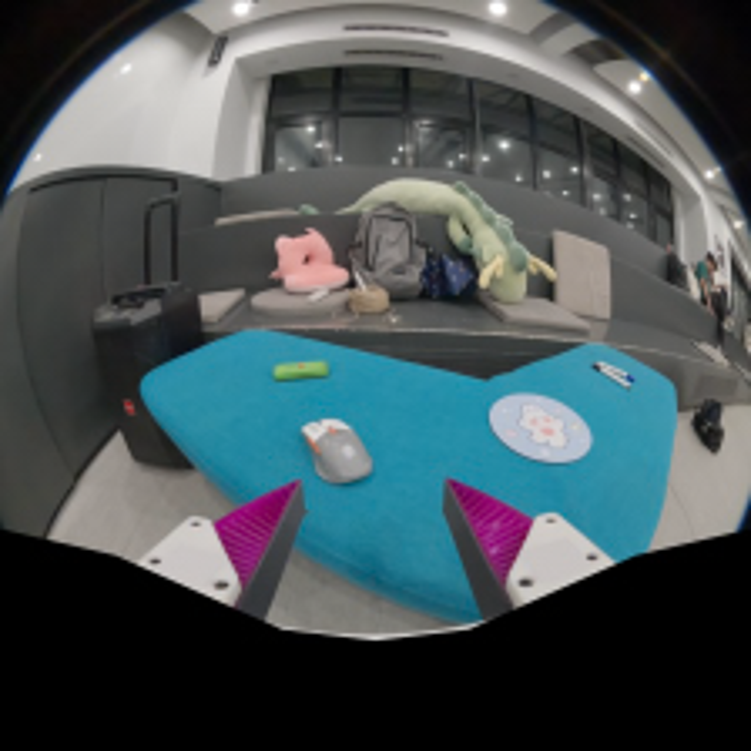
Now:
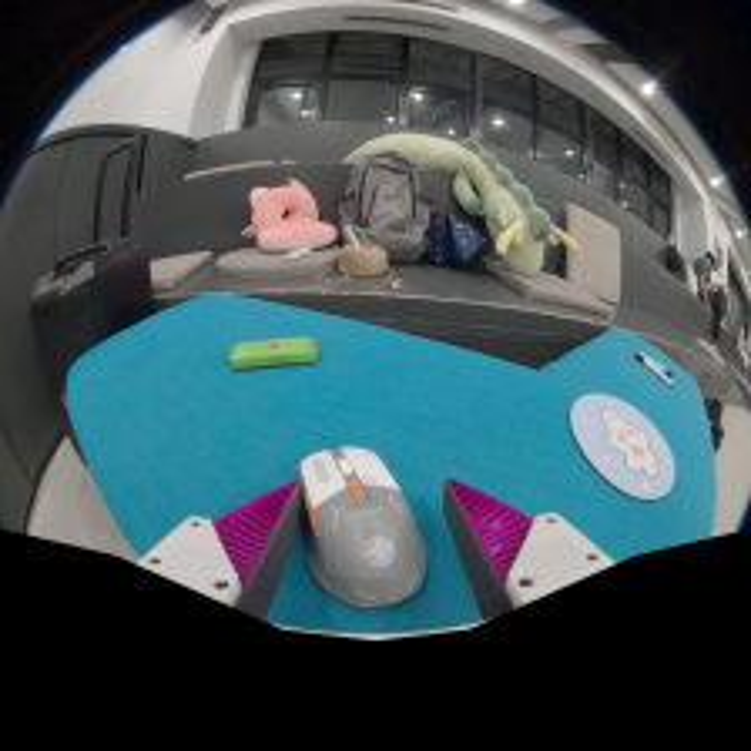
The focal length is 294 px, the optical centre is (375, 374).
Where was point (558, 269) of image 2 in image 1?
[548, 293]
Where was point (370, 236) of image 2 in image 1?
[375, 279]
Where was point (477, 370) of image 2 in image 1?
[432, 380]
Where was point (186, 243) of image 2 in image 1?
[221, 281]
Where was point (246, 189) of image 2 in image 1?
[272, 237]
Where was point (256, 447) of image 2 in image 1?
[289, 418]
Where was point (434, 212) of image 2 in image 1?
[430, 253]
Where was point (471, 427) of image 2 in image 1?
[414, 411]
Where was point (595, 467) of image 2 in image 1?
[499, 437]
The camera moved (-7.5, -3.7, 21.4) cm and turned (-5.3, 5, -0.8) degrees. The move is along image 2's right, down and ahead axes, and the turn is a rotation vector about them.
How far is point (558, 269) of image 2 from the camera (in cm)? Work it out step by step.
Same point in image 1: (548, 293)
Lens distortion: too large to triangulate
Depth ≈ 123.7 cm
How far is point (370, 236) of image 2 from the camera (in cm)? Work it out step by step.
Same point in image 1: (375, 279)
Lens distortion: too large to triangulate
Depth ≈ 89.9 cm
